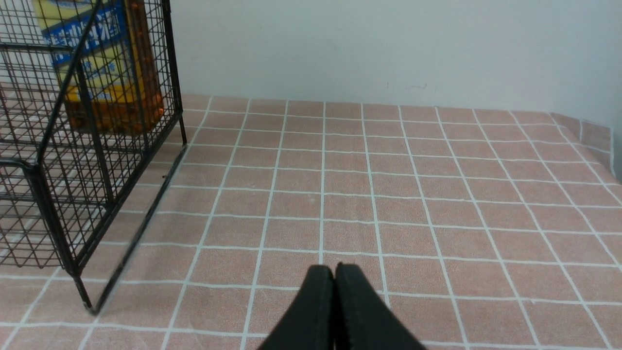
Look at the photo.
What's the z-distance of the point at 46,299 from the camera? Somewhere near 36 centimetres.
What's the z-distance of the point at 18,129 from the camera? Somewhere near 53 centimetres.
What's the z-distance of the point at 220,303 from the camera? Somewhere near 37 centimetres.
What's the z-distance of the point at 311,153 from the camera? Somewhere near 57 centimetres.
What's the z-distance of the point at 179,161 from the camera? Somewhere near 54 centimetres.
What's the z-distance of the point at 267,332 from the camera? Somewhere near 35 centimetres.
Can you tell if the point at 453,310 is more than 77 centimetres away from the camera? Write 1 for yes and 0 for no. 0
